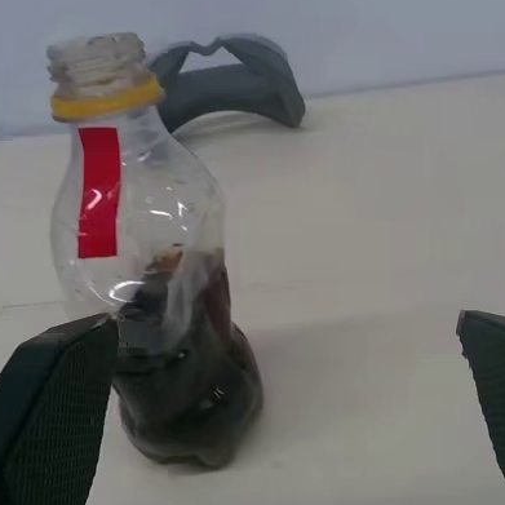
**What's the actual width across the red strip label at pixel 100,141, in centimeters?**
1.1 centimeters

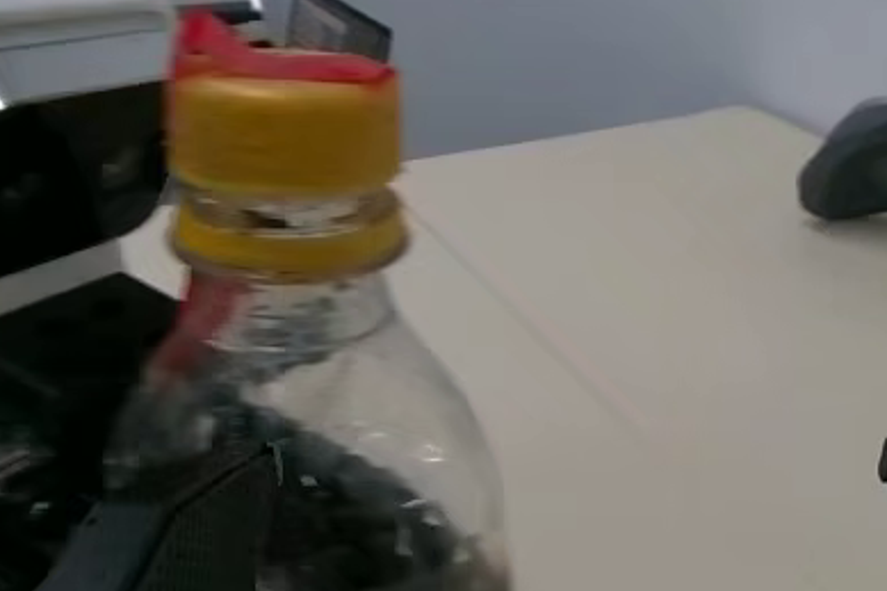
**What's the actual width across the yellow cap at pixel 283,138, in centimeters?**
1.3 centimeters

